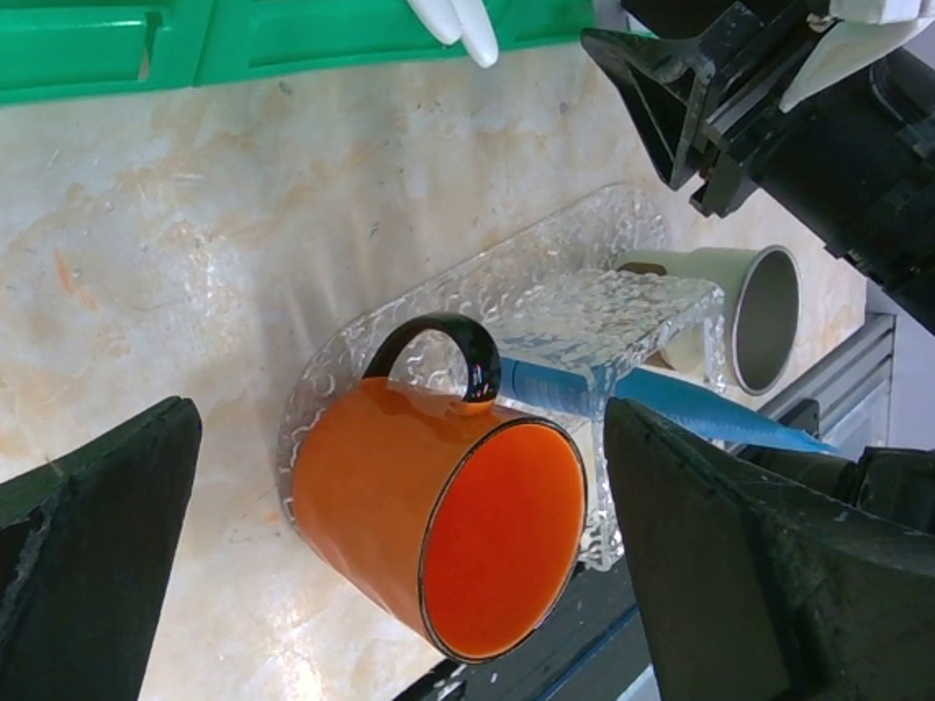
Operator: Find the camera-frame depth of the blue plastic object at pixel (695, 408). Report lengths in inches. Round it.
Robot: 10 inches
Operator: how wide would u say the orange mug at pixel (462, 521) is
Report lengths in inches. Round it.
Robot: 4 inches
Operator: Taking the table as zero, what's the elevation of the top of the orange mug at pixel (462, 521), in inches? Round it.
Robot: 4 inches
